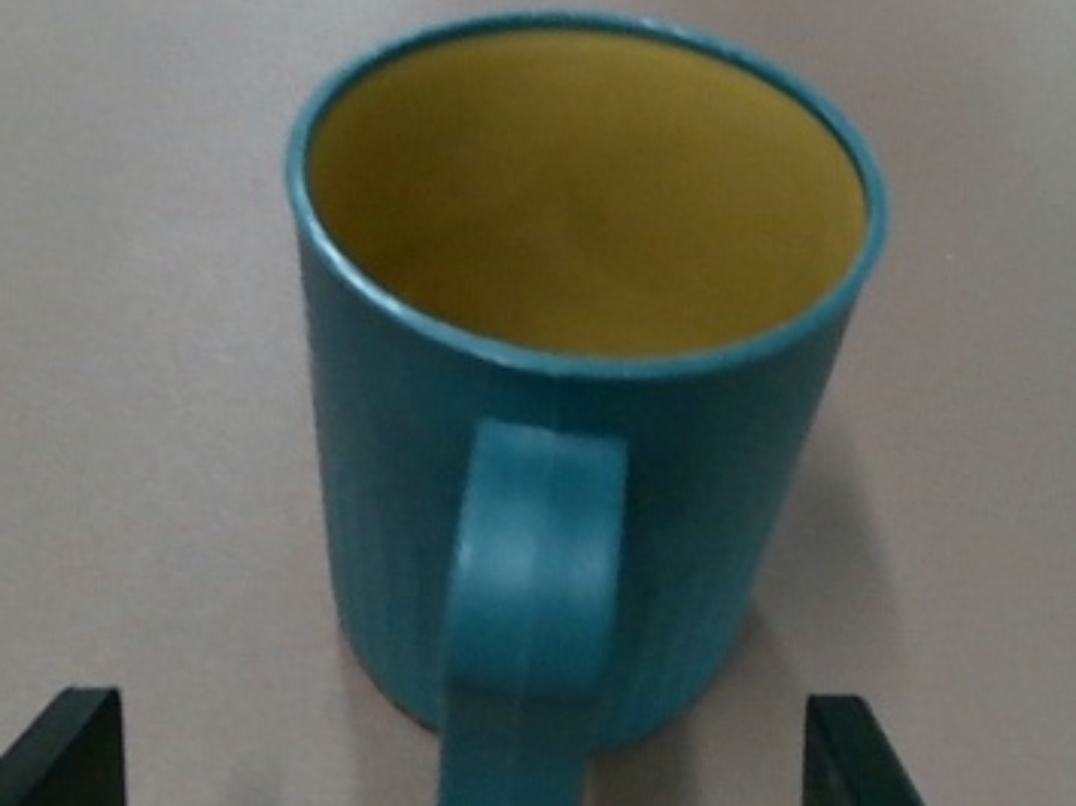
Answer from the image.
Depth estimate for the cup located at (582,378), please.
13.0 cm
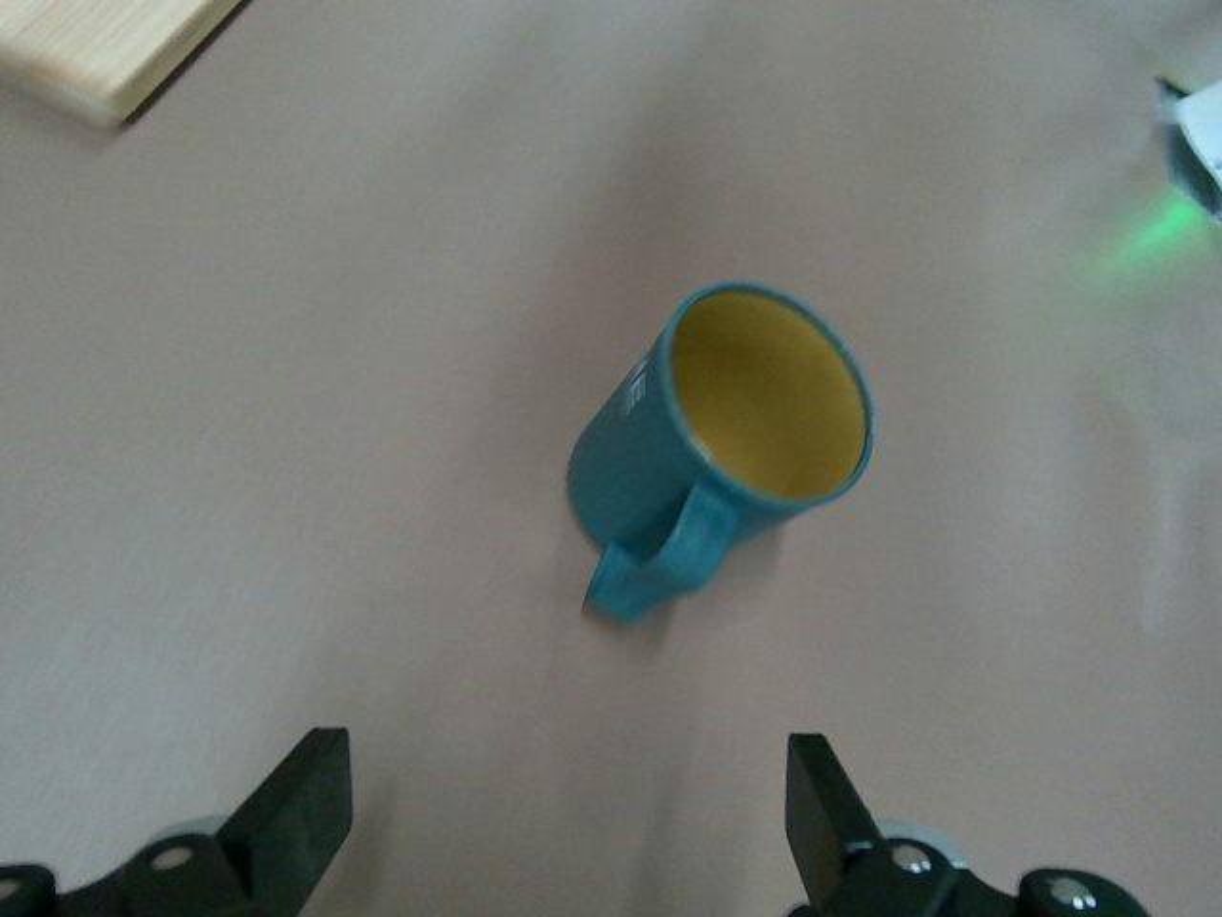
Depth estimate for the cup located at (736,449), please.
27.9 cm
